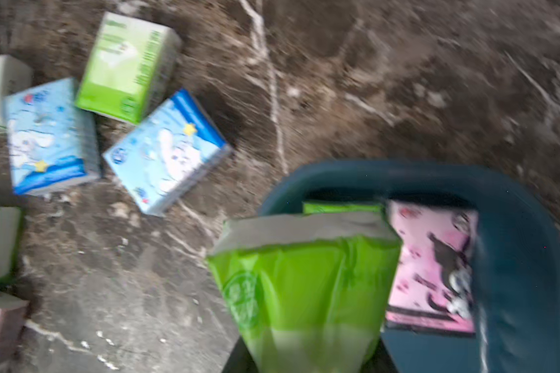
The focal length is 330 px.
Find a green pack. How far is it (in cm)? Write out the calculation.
Pixel: (136, 49)
Edges: (112, 117), (145, 20)
Apparent span = √((145 − 112)² + (117 − 20)²) = 102 px
Physical span ≈ 7.1 cm
Depth = focal length × physical span / apparent span = 330 × 7.1 / 102 = 23.0 cm
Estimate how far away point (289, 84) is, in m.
0.262
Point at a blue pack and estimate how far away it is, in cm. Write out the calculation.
Pixel: (176, 146)
Edges: (126, 188), (207, 119)
Apparent span = √((207 − 126)² + (188 − 119)²) = 106 px
Physical span ≈ 7.2 cm
Depth = focal length × physical span / apparent span = 330 × 7.2 / 106 = 22.4 cm
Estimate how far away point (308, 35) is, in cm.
26.7
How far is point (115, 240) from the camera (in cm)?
25.6
